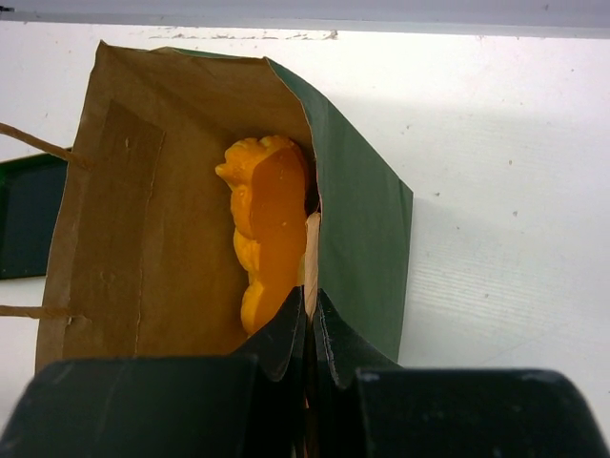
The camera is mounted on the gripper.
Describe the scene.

An open paper bag, green outside and brown inside, sits on a speckled white surface with a lumpy orange object in it. Black gripper fingers are at the bottom of the view, by the bag's edge. Part of a dark green tray-like object shows at the left.

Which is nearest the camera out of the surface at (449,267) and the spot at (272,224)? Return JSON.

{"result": "spot at (272,224)"}

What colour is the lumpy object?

Orange

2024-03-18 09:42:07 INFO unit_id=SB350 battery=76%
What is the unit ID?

SB350

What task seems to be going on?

The gripper seems to be handling a paper bag by its edge, with a lumpy item inside.

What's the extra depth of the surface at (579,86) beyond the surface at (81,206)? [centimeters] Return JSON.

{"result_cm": 17.9}

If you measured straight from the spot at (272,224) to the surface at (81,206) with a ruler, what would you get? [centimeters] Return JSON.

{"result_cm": 12.0}

